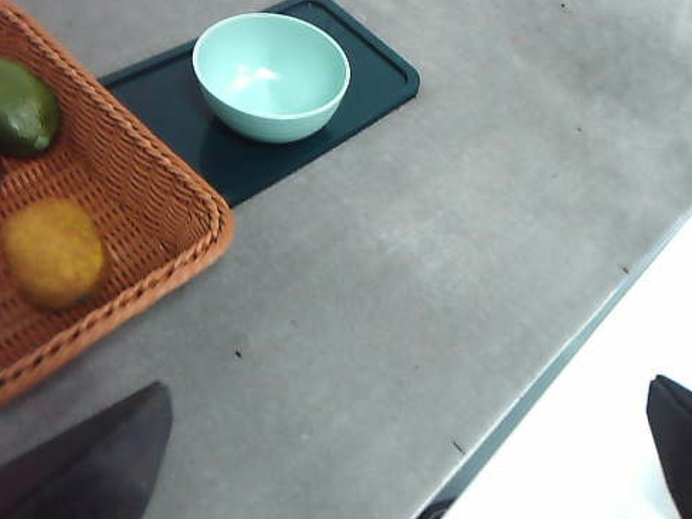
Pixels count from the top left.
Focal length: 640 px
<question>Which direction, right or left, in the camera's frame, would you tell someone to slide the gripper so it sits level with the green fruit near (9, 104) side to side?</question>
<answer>left</answer>
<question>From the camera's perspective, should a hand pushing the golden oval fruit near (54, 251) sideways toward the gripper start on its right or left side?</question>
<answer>left</answer>
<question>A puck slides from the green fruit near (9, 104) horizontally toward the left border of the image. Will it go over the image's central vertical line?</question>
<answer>no</answer>
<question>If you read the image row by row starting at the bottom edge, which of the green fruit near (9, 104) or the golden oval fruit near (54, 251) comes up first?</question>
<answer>the golden oval fruit</answer>
